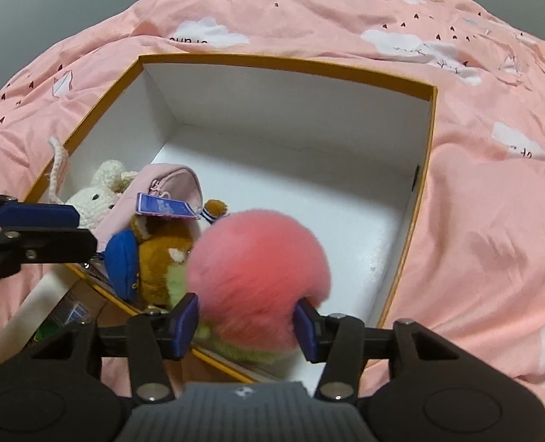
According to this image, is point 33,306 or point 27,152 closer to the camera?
point 33,306

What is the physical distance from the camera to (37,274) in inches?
10.84

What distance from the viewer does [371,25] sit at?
18.57 inches

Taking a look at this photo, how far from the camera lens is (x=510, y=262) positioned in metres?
0.190

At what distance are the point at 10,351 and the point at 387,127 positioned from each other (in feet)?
1.327

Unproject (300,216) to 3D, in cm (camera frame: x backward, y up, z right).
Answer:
(-28.6, 0.4, 2.6)

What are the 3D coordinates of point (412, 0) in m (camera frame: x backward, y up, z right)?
(-0.591, 0.563, 0.374)

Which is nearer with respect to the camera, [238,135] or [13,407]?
[13,407]

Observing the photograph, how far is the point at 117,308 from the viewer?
0.272m

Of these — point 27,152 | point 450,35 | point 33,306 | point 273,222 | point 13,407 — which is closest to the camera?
point 13,407

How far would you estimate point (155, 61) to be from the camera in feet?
0.942

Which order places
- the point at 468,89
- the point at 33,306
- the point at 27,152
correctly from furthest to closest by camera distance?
1. the point at 468,89
2. the point at 27,152
3. the point at 33,306

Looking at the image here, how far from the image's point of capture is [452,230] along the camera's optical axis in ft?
0.757

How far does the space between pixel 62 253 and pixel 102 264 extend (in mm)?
66

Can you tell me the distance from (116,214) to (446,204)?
0.281m

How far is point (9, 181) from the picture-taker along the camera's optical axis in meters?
0.250

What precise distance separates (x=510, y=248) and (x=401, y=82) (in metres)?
0.153

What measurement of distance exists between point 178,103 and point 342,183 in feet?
0.690

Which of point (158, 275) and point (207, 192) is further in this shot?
point (207, 192)

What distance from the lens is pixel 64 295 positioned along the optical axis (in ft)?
0.852

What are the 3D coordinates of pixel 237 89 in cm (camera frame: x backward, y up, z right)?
(-28.0, 12.6, -3.2)

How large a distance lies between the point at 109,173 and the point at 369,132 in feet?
0.772

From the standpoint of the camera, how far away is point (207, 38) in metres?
0.453
